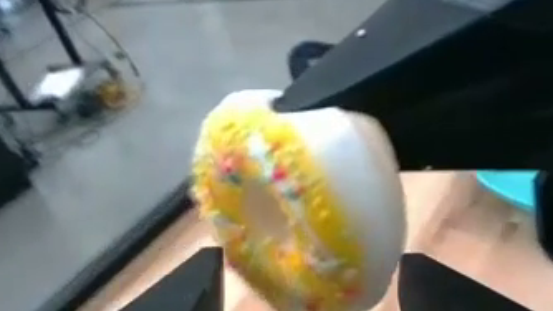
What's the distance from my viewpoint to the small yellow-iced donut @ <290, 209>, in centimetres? I'd say 8.9 cm.
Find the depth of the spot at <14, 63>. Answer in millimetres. It's about 3640 mm away.
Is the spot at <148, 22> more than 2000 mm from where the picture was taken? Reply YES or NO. YES
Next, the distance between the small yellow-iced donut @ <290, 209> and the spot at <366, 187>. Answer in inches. roughly 0.5 in
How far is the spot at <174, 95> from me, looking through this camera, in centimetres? Roughly 290.8 cm from the viewpoint.
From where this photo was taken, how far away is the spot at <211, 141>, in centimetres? Close to 10.2 cm.
